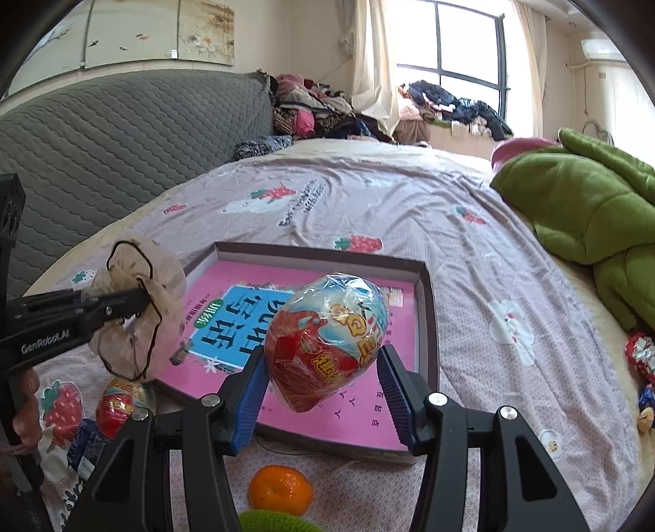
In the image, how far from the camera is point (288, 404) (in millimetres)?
114

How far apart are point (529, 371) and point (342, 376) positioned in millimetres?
216

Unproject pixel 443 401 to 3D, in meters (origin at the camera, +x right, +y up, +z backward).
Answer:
(0.039, -0.038, -0.071)

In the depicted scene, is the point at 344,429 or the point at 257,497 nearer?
the point at 257,497

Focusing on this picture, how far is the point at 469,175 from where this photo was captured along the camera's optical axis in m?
0.664

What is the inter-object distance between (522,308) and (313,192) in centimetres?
47.3

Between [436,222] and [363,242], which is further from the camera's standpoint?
[436,222]

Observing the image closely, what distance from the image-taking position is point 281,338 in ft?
0.346

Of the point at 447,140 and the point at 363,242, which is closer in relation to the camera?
the point at 363,242

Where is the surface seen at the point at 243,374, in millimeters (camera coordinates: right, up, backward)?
(-32, -35, -91)

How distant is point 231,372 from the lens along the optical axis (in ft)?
0.674

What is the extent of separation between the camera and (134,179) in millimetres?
631

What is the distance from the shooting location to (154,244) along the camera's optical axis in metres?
0.162

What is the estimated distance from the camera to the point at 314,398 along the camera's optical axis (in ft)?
0.361

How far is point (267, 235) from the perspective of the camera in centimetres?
41.5

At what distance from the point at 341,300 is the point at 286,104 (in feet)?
6.416

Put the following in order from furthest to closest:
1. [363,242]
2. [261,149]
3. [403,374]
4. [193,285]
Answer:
1. [261,149]
2. [363,242]
3. [193,285]
4. [403,374]

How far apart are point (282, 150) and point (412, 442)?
1.373 m

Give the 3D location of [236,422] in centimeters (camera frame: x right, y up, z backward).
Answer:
(-2.9, -4.4, -6.9)

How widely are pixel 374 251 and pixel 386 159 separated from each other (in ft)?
2.487

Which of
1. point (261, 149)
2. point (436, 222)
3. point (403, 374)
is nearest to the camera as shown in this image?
point (403, 374)

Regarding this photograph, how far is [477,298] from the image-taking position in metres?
0.269

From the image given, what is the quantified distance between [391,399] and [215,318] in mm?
228
